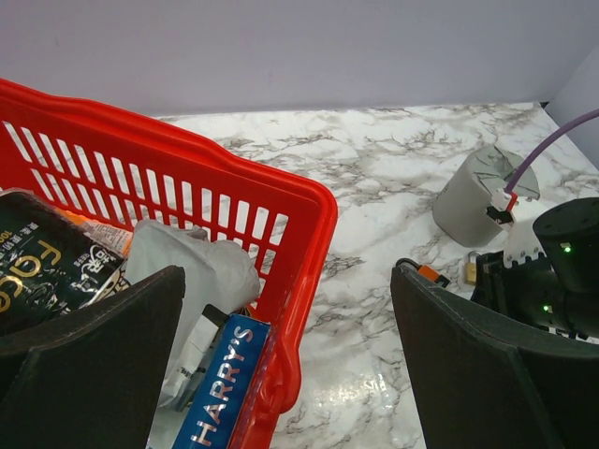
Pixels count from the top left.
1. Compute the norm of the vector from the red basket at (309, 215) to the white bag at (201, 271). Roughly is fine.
0.09 metres
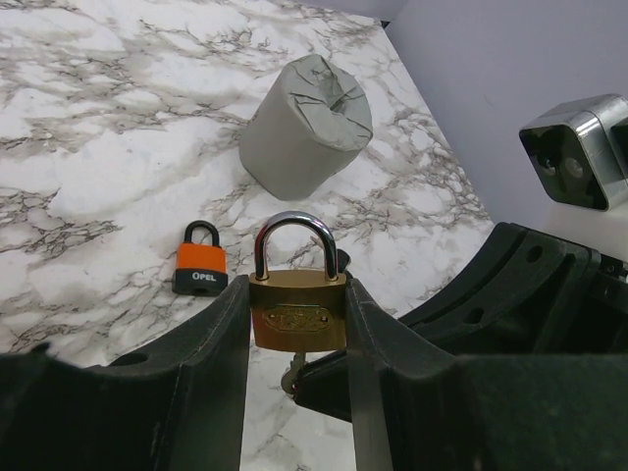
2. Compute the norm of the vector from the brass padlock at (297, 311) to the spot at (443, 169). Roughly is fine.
0.56 metres
